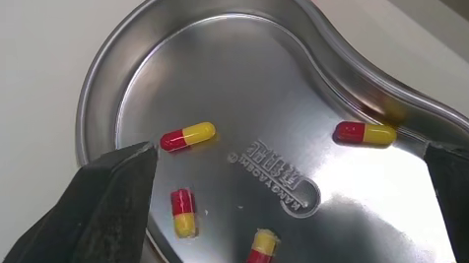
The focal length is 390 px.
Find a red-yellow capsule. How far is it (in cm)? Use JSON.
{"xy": [349, 132], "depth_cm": 14.9}
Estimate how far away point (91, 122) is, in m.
0.158
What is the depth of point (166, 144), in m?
0.158
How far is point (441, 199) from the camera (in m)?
0.095
